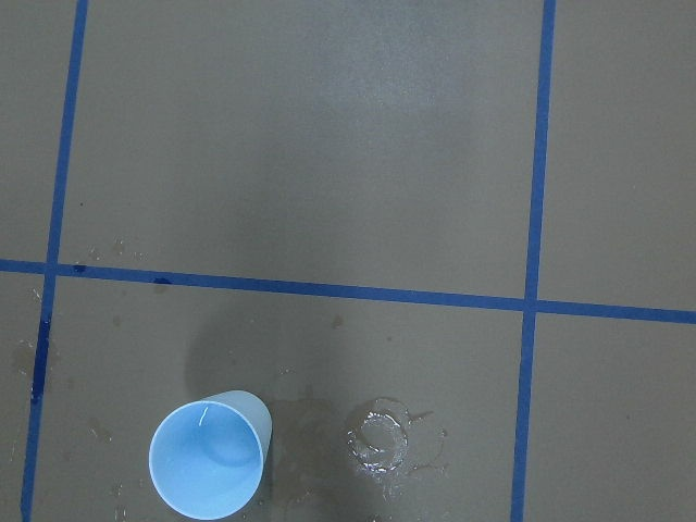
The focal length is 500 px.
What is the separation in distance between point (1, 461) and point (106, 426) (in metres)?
0.094

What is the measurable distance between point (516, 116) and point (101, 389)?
41.0cm

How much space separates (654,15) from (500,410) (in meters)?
0.346

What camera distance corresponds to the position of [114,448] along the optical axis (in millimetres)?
415

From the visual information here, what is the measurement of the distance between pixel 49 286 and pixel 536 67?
0.445 m

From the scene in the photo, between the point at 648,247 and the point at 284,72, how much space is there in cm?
33.0

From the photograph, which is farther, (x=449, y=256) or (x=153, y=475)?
(x=449, y=256)

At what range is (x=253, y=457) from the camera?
403 millimetres

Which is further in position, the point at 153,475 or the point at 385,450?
the point at 385,450

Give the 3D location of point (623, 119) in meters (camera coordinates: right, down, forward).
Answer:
(0.224, -0.114, 0.407)

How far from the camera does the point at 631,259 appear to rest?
40.2 centimetres

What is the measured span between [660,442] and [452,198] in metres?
0.254

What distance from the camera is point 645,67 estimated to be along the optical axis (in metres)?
0.407

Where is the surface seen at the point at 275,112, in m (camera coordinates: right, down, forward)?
(-0.061, -0.123, 0.420)

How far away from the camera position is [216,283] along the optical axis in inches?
16.38

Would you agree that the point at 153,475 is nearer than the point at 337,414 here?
Yes

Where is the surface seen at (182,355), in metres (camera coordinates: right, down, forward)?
(-0.137, 0.079, 0.416)

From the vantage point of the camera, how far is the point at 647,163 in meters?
0.404

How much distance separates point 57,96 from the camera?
0.428 meters

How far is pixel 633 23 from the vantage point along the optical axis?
1.342 ft

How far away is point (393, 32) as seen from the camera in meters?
0.418
